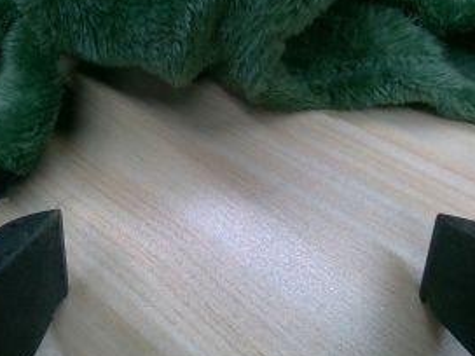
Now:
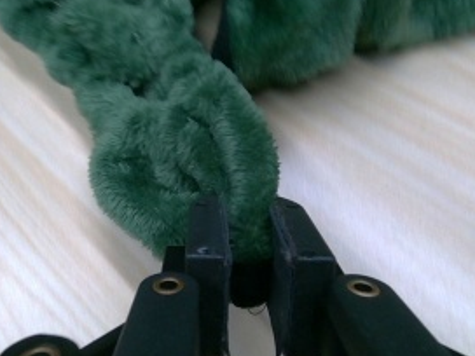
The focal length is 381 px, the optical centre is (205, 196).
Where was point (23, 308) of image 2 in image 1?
out of view
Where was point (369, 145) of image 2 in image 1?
[366, 219]
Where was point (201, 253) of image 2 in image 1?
on the gripper
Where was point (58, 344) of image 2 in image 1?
on the gripper
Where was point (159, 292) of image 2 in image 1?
on the gripper
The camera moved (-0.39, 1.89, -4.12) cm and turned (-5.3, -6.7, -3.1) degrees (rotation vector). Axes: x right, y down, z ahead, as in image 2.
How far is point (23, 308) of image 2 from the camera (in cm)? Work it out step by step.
Same point in image 1: out of view, so can't triangulate
Depth ≈ 13.1 cm
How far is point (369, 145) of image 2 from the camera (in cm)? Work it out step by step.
Same point in image 1: (366, 219)
Lens distortion: small
Corrected for the turn = (366, 219) rotated by (5.3, 6.7, 3.1) degrees = (420, 194)
Shift in x = 420 - 369 = 51 px
Pixels from centre = 420 - 205 = 215 px
Depth = (focal length × move right - pixels from centre × move ahead) / shift = (381 × (-0.39) - 215 × (-4.12)) / 51 = (-148.59 - (-885.8)) / 51 = 737.21 / 51 = 14.5 cm
